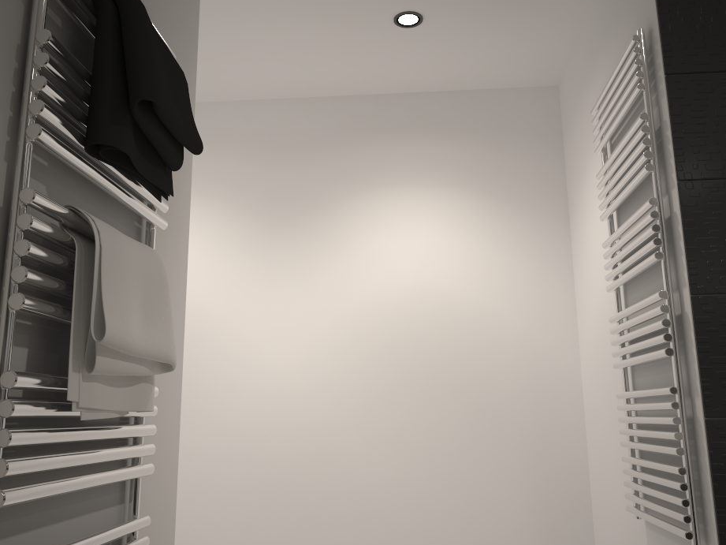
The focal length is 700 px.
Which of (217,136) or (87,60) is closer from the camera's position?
(87,60)

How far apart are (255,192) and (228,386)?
2.74 ft

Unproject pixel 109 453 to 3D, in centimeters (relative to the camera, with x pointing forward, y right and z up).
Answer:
(111, -40, -28)

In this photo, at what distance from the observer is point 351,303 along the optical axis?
2.90 m

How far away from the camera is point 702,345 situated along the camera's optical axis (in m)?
1.60

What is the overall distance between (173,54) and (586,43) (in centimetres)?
166

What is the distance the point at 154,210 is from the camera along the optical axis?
54.0 inches

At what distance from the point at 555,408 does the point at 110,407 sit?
81.3 inches

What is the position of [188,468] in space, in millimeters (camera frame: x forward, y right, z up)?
(2824, -699, -787)

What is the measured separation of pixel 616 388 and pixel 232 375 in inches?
58.7

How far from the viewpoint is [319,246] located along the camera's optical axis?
2963 millimetres

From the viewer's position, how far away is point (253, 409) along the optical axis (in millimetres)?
2850

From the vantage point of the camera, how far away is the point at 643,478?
186 cm

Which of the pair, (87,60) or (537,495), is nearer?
(87,60)

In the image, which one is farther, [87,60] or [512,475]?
[512,475]

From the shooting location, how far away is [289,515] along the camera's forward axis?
276 cm

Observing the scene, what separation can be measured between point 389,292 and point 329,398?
1.62 ft

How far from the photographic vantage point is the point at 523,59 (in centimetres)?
279

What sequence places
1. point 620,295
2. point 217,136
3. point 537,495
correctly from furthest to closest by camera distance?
point 217,136 → point 537,495 → point 620,295

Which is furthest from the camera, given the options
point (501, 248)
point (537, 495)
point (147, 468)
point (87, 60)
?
point (501, 248)

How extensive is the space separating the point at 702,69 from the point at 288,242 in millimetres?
1747

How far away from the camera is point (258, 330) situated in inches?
115

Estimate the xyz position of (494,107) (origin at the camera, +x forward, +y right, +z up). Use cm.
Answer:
(302, 57, 72)
